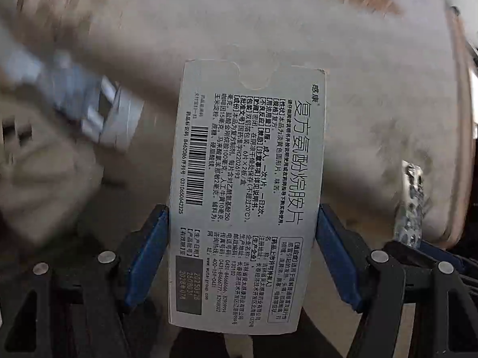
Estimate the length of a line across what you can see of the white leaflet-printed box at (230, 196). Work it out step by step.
Physical span ~ 6.8 cm
Endpoints: (170, 192), (318, 203)
Span in the image = sqrt((318 - 170)**2 + (203 - 192)**2) = 148 px
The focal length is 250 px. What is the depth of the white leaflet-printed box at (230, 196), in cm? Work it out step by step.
Distance from the camera = focal length * physical span / span in the image = 250 * 6.8 / 148 = 11.5 cm
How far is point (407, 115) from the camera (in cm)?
31.0
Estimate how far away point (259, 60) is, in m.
0.274
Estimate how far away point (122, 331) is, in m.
0.043
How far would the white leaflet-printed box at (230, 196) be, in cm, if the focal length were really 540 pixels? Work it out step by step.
Distance from the camera = focal length * physical span / span in the image = 540 * 6.8 / 148 = 24.8 cm
